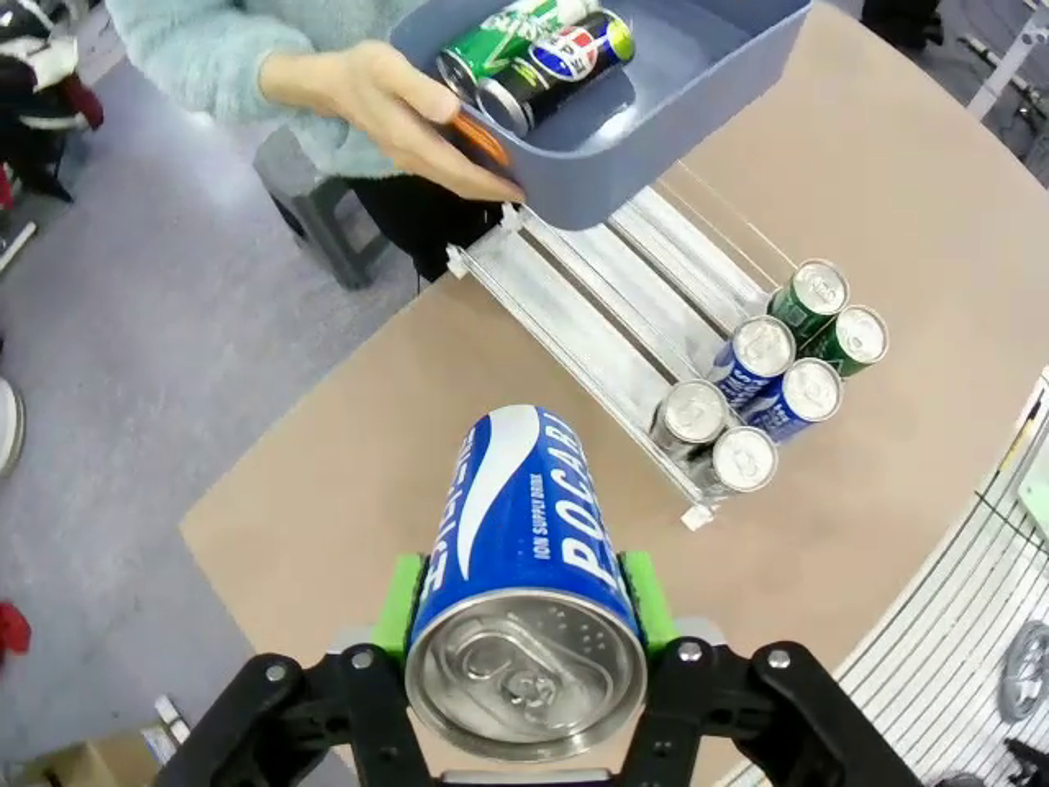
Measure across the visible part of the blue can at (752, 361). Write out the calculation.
Real span ≈ 4.4 cm
Edge pixels: (731, 340), (771, 379)
Span in the image = √((771 - 731)² + (379 - 340)²) = 56 px
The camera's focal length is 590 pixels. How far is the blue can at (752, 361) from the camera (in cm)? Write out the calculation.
Distance = focal length × real span / span in the image = 590 × 4.4 / 56 = 46.4 cm
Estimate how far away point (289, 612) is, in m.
0.56
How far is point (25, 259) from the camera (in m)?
1.81
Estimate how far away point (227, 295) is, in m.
1.66
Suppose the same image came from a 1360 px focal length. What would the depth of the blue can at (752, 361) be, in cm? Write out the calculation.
Distance = focal length × real span / span in the image = 1360 × 4.4 / 56 = 106.9 cm
